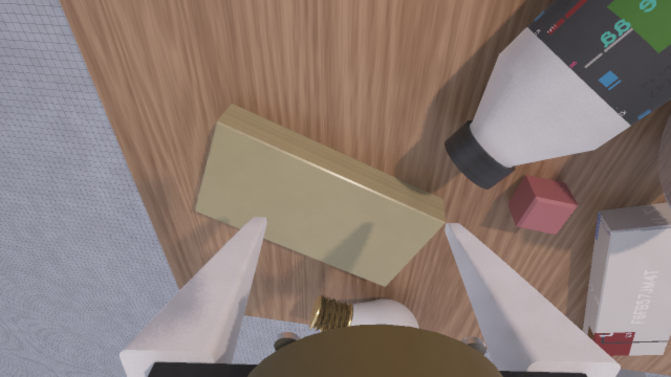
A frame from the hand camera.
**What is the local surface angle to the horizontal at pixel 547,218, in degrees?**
0

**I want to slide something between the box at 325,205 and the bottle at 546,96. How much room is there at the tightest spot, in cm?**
3.7

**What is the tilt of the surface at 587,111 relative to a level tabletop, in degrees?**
6

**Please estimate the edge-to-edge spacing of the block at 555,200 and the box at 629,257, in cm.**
2.7

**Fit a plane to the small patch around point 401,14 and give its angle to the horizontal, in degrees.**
0

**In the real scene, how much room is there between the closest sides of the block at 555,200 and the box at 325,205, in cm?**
3.7

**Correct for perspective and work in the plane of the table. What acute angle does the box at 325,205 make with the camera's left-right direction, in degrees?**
24

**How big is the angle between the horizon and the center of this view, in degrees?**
51

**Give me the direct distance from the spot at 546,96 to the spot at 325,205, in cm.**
11.9

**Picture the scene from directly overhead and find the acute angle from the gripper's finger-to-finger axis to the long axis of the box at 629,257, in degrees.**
70

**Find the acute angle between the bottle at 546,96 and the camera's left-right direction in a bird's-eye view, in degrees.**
55

